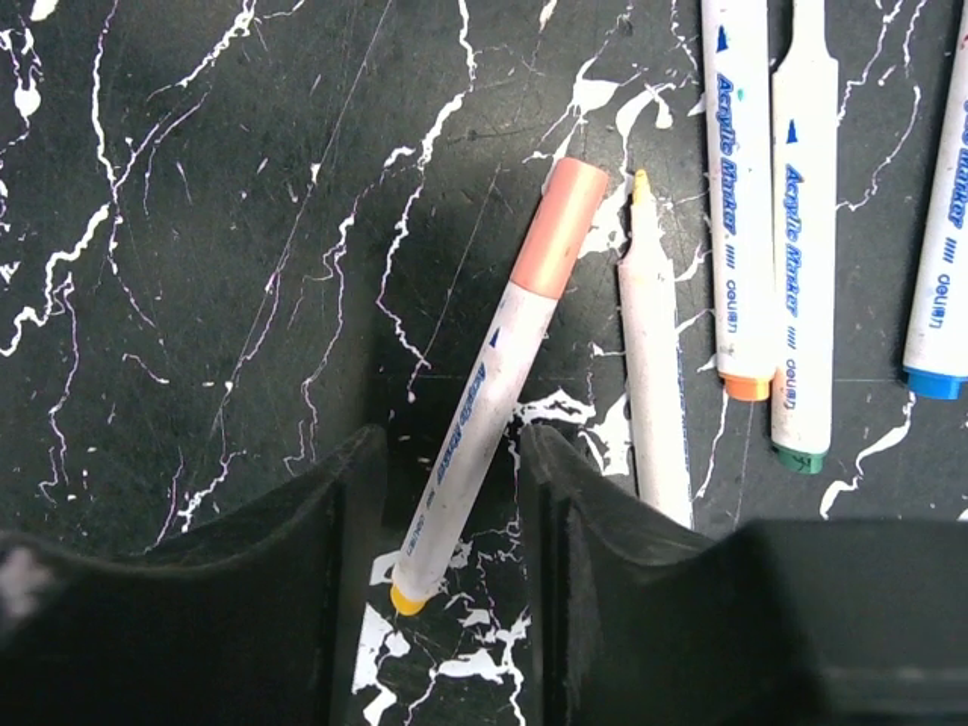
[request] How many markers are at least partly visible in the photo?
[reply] There are five markers in view.
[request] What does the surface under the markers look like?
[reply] It is a dark, black surface with white marble-like veins.
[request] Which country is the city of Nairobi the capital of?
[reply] Nairobi is the capital of Kenya.
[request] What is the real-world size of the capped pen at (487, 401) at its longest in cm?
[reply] 12.0 cm.
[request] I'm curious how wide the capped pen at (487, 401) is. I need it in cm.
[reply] 1.3 cm.
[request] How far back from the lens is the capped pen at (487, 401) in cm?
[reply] 14.2 cm.
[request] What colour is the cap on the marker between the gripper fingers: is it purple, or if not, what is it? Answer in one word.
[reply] Pink
